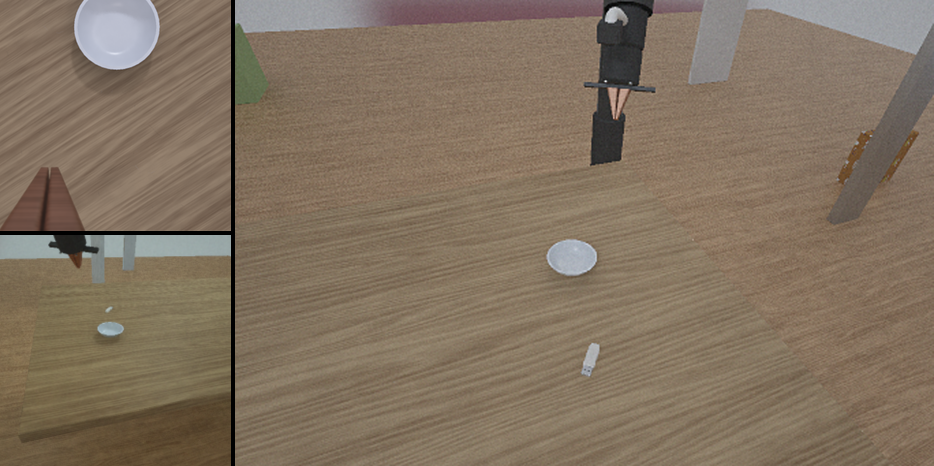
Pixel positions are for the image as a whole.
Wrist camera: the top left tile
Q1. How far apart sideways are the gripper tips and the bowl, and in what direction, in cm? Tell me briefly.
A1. Maybe 4.8 centimetres right.

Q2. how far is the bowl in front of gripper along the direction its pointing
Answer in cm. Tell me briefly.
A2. 23.6 centimetres or so.

